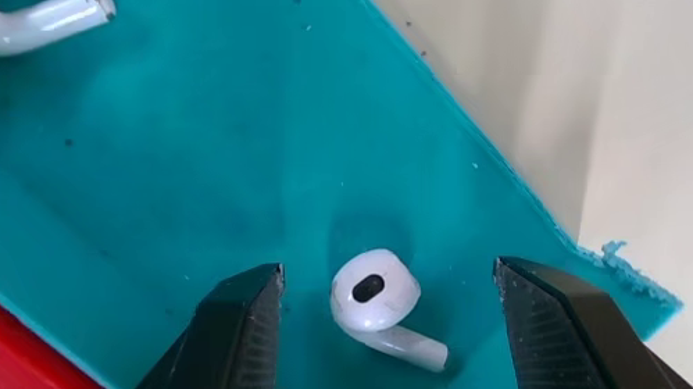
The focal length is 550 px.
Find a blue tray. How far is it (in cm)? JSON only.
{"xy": [199, 146], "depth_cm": 11.8}
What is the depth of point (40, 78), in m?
0.108
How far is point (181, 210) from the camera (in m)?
0.119
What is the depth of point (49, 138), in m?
0.111
